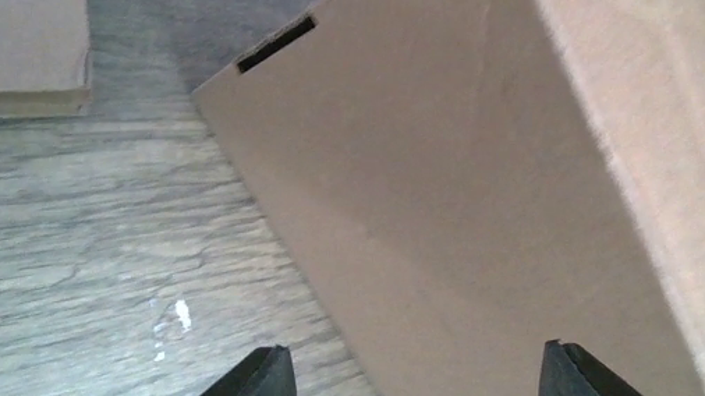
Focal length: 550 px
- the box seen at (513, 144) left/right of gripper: right
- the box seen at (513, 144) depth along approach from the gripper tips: 3 centimetres
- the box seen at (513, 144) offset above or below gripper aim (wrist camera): up by 3 centimetres
